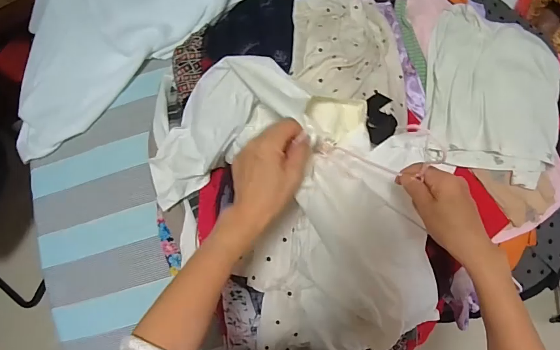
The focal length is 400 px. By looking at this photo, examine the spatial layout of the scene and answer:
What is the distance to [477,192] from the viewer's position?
0.659 m

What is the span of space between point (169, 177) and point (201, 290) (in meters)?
0.391

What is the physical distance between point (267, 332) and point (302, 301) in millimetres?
119

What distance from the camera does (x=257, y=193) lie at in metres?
0.430

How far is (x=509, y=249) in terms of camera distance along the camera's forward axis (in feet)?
2.179

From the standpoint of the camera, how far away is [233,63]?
1.940ft

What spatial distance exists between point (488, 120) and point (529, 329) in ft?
1.327

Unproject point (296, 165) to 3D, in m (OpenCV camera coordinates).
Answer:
(0.018, -0.011, 0.448)

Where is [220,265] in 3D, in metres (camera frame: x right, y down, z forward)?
(-0.064, 0.092, 0.408)

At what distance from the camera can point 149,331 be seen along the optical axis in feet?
1.227

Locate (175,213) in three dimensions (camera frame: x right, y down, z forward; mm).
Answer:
(-206, 71, 764)

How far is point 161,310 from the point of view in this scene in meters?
0.386

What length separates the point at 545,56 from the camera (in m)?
0.594

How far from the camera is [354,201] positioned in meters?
0.498

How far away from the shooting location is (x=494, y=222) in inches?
25.21

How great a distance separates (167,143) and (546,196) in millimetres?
718
